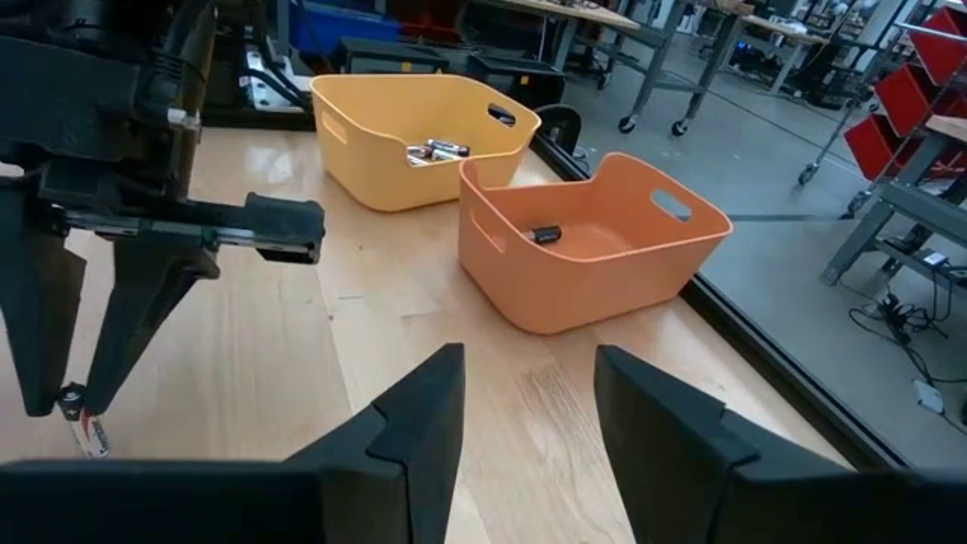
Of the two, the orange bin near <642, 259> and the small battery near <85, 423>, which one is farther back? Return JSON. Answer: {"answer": "orange bin"}
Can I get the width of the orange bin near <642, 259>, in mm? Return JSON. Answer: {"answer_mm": 194}
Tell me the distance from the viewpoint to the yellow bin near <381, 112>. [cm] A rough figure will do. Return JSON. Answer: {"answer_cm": 52}
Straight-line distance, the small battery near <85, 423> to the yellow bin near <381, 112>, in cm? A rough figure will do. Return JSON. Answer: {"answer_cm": 40}
